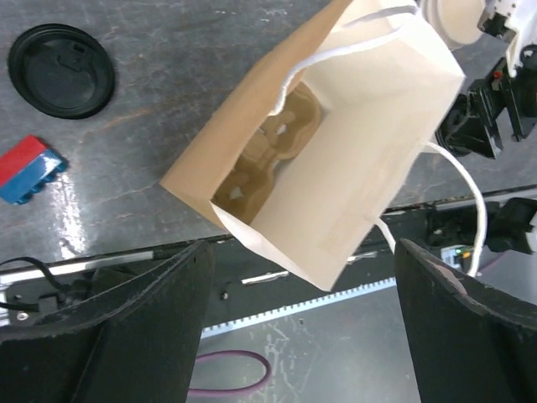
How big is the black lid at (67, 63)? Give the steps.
Actual span ≈ 9.3 cm
Opposite edges: (37, 108), (87, 34)
Apparent span = √((87 − 37)² + (108 − 34)²) = 89 px
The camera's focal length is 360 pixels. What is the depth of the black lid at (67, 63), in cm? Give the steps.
Depth = focal length × actual span / apparent span = 360 × 9.3 / 89 = 37.6 cm
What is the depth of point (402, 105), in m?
0.345
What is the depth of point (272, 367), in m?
0.534
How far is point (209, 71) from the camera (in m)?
0.468
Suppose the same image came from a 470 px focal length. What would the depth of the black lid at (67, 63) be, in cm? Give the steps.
Depth = focal length × actual span / apparent span = 470 × 9.3 / 89 = 49.1 cm
